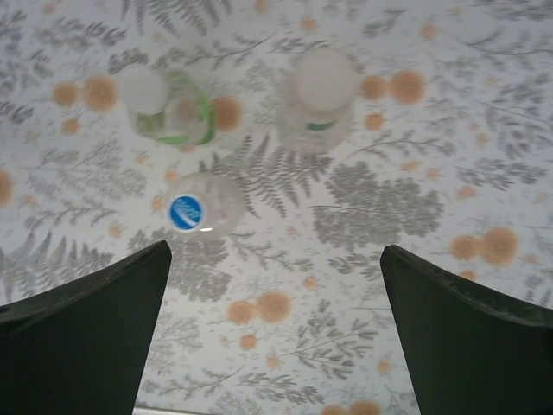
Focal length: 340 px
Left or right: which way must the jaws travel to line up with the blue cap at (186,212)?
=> Going by the photo, left.
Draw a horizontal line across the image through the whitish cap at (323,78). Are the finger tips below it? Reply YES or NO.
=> YES.
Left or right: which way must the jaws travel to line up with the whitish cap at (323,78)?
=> Going by the photo, right.
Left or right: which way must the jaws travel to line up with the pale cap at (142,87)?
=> Going by the photo, left.
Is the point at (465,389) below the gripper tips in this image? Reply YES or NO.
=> YES.
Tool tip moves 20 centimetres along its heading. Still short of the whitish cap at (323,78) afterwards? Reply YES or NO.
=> NO.
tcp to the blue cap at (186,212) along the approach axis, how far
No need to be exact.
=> It's 7 centimetres.
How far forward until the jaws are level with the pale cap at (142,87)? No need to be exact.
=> About 14 centimetres, forward only.
